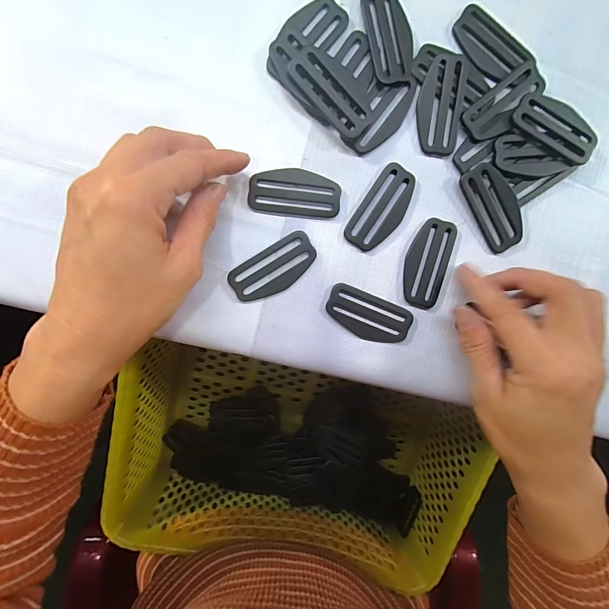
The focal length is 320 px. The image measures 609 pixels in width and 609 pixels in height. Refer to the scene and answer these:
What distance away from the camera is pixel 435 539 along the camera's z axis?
0.352m

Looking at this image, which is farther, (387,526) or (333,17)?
(387,526)

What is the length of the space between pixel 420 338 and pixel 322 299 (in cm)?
7.4

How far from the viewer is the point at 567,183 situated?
0.222m

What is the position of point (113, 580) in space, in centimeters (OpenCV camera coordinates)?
(-22.3, 32.2, 37.5)

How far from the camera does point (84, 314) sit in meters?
0.140

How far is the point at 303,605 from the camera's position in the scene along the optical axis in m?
0.220

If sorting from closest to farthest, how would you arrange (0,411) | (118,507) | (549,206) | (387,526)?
1. (0,411)
2. (549,206)
3. (118,507)
4. (387,526)

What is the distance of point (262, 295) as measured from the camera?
0.704 feet

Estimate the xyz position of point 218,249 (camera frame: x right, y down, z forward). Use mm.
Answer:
(-56, -36, 209)

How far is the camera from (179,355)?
35.9cm

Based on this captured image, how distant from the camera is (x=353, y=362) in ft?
0.736

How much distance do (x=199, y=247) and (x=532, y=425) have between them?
20.5 cm

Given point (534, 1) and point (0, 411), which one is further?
point (534, 1)

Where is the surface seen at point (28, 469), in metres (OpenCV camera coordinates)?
(-0.141, 0.084, 0.164)

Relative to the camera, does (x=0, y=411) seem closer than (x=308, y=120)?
Yes

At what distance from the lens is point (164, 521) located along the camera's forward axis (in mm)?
346

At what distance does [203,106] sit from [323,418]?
334 mm

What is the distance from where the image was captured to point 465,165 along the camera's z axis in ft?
0.705

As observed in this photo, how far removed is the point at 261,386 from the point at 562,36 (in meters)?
0.390

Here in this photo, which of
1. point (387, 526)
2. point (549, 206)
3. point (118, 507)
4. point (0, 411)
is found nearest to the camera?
point (0, 411)

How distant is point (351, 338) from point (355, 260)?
5.3 centimetres

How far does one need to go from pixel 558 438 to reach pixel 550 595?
122mm
